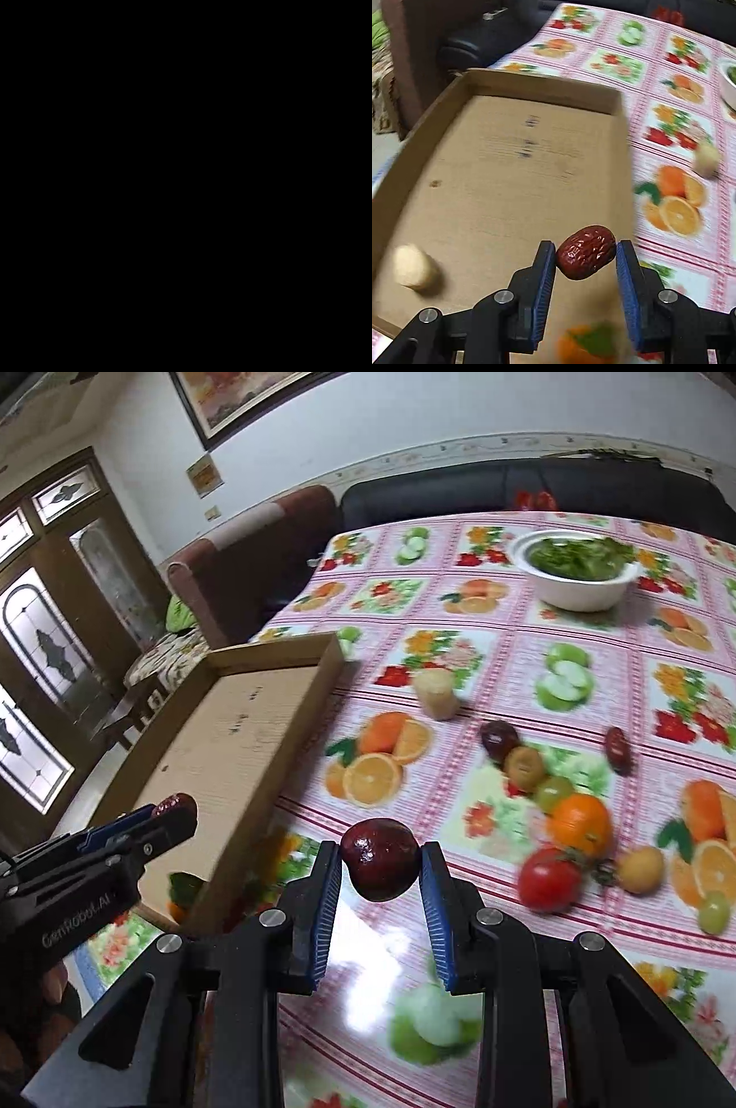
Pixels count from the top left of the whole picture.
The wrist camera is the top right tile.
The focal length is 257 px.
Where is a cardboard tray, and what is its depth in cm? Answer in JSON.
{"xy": [498, 175], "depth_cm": 23.2}
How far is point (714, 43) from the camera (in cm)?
46.2
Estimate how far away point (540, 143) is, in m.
0.267
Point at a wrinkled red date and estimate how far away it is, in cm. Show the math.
Pixel: (586, 251)
Edges: (560, 271), (612, 232)
Apparent span = √((612 − 560)² + (271 − 232)²) = 65 px
Physical span ≈ 3.2 cm
Distance from the camera = focal length × physical span ÷ apparent span = 257 × 3.2 ÷ 65 = 12.7 cm
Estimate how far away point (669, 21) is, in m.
1.079
